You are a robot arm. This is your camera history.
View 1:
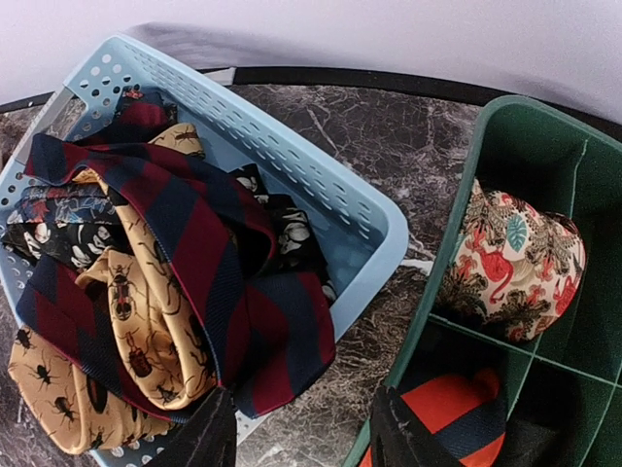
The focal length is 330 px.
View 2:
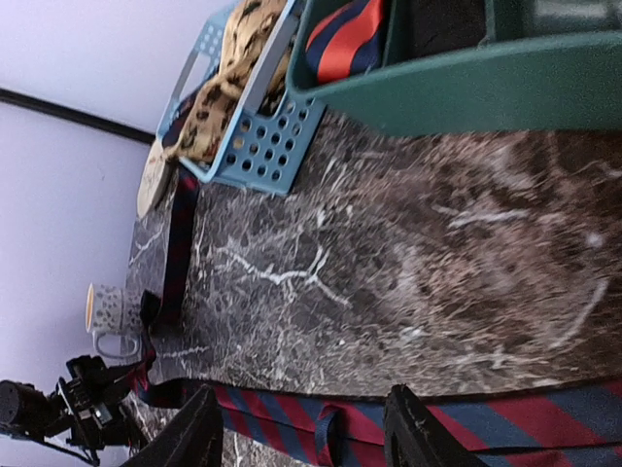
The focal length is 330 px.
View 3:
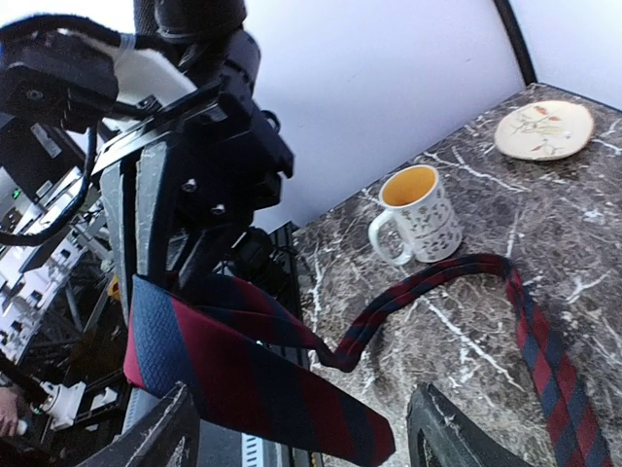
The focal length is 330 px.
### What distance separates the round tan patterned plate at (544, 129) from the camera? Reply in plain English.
About 477 mm from the camera.

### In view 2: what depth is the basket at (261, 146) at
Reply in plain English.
Looks like 267 mm.

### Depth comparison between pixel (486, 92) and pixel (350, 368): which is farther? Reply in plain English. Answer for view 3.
Pixel (486, 92), I'd say.

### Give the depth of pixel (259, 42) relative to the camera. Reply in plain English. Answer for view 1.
It's about 263 mm away.

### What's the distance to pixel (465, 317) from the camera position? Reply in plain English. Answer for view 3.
Around 372 mm.

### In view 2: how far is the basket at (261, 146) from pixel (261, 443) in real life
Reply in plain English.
They're about 265 mm apart.

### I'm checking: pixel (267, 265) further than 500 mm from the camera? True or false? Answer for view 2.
False

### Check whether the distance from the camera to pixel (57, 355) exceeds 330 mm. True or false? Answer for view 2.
True

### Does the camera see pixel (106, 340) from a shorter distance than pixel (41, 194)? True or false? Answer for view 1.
True

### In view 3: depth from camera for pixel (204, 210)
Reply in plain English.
Roughly 155 mm from the viewpoint.

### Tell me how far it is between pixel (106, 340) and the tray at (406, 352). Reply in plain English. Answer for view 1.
It comes to 143 mm.

